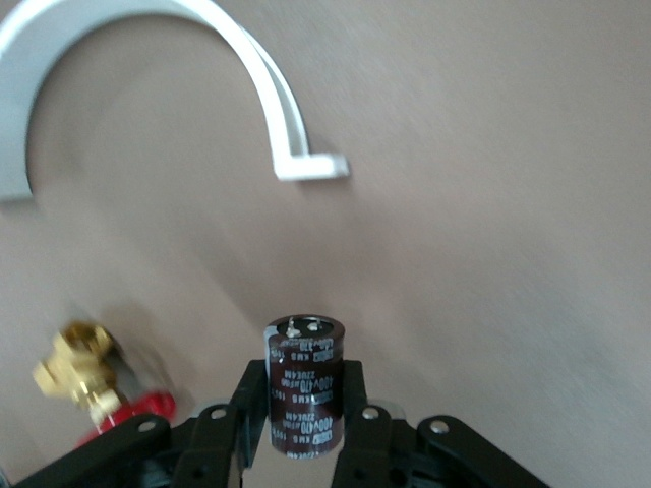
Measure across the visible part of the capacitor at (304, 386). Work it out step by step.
True span: about 5.2 cm
Edge pixels: (304, 315), (304, 458)
Span in the image = 458 - 315 = 143 px
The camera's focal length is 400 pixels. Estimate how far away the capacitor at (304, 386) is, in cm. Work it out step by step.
Distance from the camera = focal length * true span / span in the image = 400 * 5.2 / 143 = 14.5 cm
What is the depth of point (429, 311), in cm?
18.8
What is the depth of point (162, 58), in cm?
18.8
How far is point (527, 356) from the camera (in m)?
0.184
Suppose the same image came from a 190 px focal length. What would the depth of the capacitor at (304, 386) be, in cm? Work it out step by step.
Distance from the camera = focal length * true span / span in the image = 190 * 5.2 / 143 = 6.9 cm
